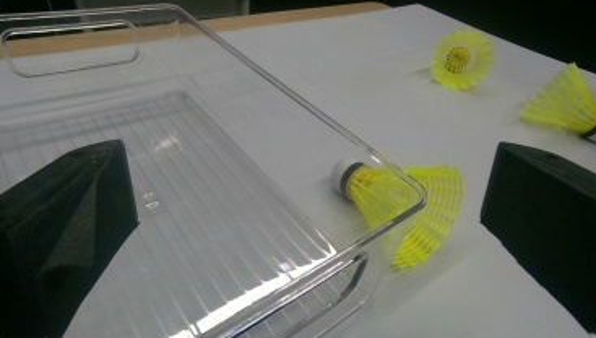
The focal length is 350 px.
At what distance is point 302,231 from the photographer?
221 mm

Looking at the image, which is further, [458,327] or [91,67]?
[91,67]

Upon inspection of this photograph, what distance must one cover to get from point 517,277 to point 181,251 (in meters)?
0.20

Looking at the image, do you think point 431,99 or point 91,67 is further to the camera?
point 431,99

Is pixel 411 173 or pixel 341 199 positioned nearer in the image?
pixel 411 173

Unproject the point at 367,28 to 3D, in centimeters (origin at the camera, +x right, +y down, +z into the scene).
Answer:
(10.7, -21.6, 54.7)

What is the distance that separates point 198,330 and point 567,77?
386mm

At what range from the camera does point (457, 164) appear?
29.9 cm

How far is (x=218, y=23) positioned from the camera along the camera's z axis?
50.1 centimetres

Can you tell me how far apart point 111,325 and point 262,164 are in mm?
142

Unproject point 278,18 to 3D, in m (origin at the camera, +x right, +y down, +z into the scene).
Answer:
(-0.031, -0.236, 0.556)

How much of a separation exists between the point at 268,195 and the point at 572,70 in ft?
1.05

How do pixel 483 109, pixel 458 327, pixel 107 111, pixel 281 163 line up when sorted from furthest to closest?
pixel 483 109 > pixel 107 111 > pixel 281 163 > pixel 458 327

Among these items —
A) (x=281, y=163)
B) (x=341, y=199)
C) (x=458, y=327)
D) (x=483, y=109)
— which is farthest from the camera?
(x=483, y=109)

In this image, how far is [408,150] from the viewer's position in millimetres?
306

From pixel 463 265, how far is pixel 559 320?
2.15 inches

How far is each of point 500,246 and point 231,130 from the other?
0.21m

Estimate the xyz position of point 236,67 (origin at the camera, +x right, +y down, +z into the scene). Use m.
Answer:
(-0.040, -0.066, 0.231)

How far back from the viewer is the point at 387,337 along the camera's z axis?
175 millimetres

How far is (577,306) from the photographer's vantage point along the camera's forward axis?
0.07 m

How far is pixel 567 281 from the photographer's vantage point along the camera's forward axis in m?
0.07

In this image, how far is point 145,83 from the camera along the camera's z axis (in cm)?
30.8

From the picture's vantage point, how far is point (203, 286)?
182 mm
